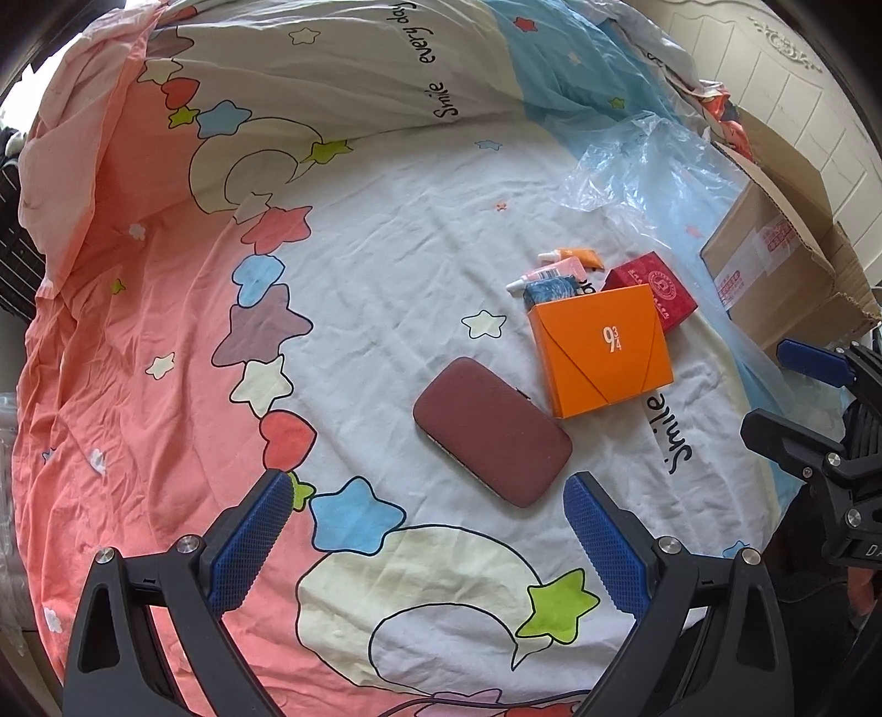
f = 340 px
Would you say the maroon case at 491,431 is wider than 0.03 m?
Yes
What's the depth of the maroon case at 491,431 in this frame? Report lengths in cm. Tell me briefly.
Along the camera's viewing axis, the maroon case at 491,431 is 21.7 cm out.
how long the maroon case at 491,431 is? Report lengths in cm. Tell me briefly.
Taking its longest dimension, the maroon case at 491,431 measures about 10.6 cm.
